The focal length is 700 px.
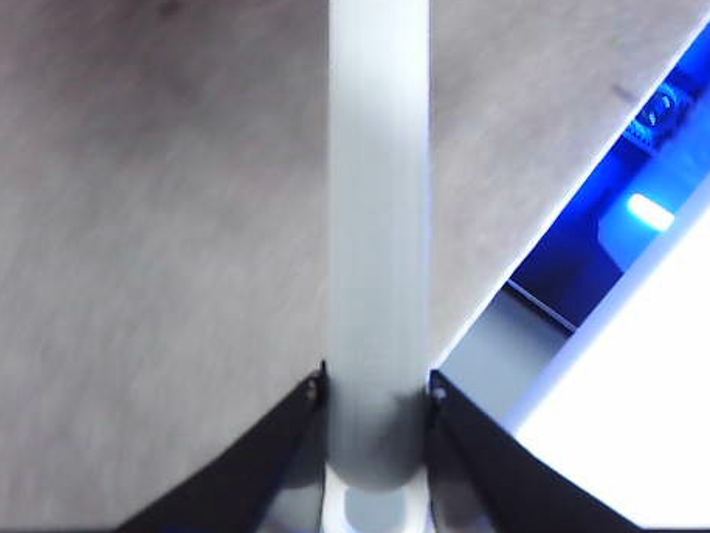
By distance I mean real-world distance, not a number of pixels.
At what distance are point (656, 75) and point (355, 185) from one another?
16.7 centimetres

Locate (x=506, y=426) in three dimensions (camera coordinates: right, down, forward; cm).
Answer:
(5.8, 6.1, 26.9)

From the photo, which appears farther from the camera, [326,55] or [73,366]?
[73,366]

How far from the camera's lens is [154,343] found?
0.275 metres

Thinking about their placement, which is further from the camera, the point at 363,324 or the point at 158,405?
the point at 158,405

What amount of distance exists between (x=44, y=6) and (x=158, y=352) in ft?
0.431

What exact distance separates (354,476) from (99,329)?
18.6cm

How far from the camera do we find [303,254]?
10.29 inches

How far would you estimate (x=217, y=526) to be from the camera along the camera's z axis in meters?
0.080

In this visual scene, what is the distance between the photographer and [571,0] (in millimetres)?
232

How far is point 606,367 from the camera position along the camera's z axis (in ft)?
0.855

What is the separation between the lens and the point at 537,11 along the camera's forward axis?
23.3 cm

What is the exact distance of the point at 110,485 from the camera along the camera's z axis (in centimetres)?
29.1

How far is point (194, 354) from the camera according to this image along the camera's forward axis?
0.275 metres

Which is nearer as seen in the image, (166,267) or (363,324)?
(363,324)

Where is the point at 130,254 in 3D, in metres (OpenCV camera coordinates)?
(-0.084, -0.004, 0.268)

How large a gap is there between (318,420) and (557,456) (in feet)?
0.591
